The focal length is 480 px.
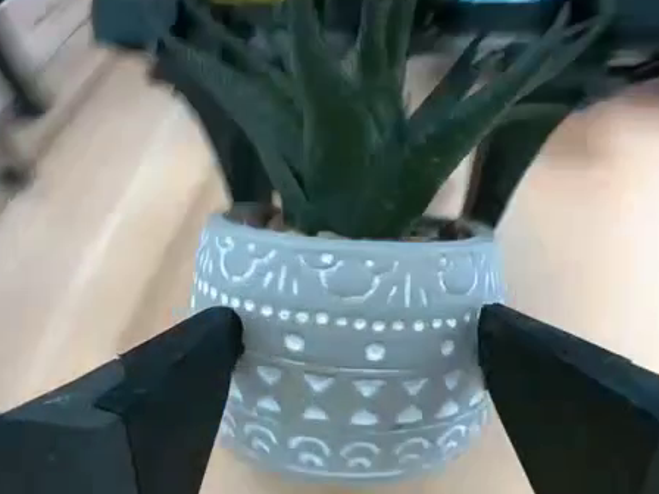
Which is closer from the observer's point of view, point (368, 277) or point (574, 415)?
point (574, 415)

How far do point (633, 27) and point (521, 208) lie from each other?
168 mm

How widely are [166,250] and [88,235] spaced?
2.01 inches

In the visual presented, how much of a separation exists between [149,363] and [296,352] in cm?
3.5

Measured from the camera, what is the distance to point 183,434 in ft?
0.24

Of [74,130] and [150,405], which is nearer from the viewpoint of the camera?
[150,405]

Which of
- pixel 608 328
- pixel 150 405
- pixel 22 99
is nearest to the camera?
pixel 150 405

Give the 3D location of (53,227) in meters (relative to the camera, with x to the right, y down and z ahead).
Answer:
(-0.168, -0.012, 0.280)

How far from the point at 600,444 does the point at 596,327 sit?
0.654ft

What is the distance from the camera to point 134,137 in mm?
332

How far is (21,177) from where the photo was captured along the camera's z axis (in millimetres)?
308

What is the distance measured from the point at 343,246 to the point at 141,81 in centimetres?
34.3

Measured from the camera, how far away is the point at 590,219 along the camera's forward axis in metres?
0.28

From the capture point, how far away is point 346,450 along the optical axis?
10.3 cm

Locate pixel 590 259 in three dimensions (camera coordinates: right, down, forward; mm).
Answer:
(143, 7, 265)

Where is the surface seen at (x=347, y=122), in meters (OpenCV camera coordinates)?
(0.004, -0.029, 0.112)

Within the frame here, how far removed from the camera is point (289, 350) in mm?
101

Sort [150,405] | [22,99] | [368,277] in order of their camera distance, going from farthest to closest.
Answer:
[22,99] → [368,277] → [150,405]

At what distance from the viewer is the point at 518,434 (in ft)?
0.28

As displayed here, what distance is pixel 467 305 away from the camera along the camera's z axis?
0.345 feet

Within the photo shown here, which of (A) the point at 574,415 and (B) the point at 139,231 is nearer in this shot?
(A) the point at 574,415

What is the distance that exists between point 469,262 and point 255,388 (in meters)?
0.06

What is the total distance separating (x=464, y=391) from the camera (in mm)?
108
